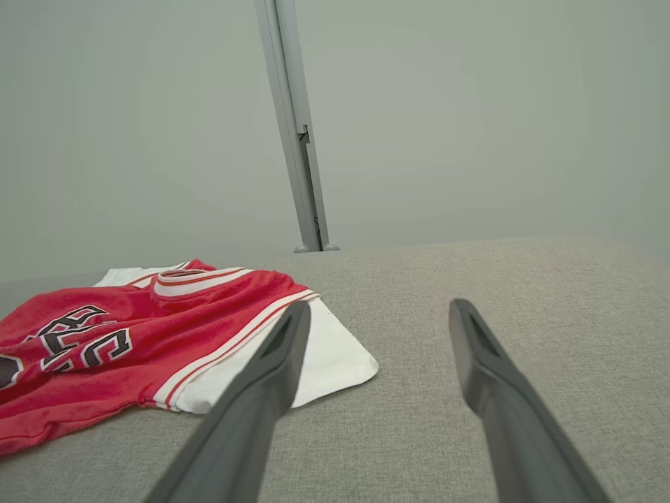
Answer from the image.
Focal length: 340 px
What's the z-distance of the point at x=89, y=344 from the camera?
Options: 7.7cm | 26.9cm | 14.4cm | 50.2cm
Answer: 26.9cm
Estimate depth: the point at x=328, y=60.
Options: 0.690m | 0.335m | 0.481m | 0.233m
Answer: 0.690m
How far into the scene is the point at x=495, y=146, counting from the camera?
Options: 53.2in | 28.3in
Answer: 28.3in
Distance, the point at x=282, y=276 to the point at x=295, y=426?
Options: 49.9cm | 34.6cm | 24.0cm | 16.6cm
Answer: 16.6cm
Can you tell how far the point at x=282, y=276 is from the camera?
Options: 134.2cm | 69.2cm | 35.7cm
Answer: 35.7cm
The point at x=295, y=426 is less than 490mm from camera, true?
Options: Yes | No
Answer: Yes
